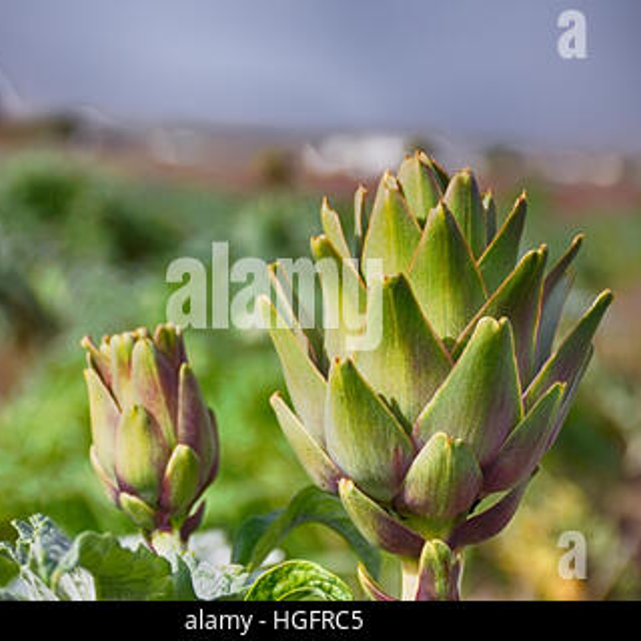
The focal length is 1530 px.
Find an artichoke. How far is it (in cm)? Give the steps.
Position in the image: (427, 365)
Edge pixels: (415, 597), (435, 165)
Apparent span = √((435 − 415)² + (597 − 165)²) = 432 px
Real span ≈ 13.1 cm
Depth = focal length × real span ÷ apparent span = 1530 × 13.1 ÷ 432 = 46.4 cm
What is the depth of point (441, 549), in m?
0.465
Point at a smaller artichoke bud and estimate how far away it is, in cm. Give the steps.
Position in the image: (151, 429)
Edge pixels: (129, 333), (183, 537)
Apparent span = √((183 − 129)² + (537 − 333)²) = 211 px
Real span ≈ 6.9 cm
Depth = focal length × real span ÷ apparent span = 1530 × 6.9 ÷ 211 = 50.0 cm
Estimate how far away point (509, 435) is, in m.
0.461
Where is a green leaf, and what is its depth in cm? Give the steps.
Position in the image: (293, 517)
Edge pixels: (235, 535), (353, 525)
Apparent span = √((353 − 235)² + (535 − 525)²) = 118 px
Real span ≈ 4.2 cm
Depth = focal length × real span ÷ apparent span = 1530 × 4.2 ÷ 118 = 54.5 cm
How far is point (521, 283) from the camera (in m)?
0.460
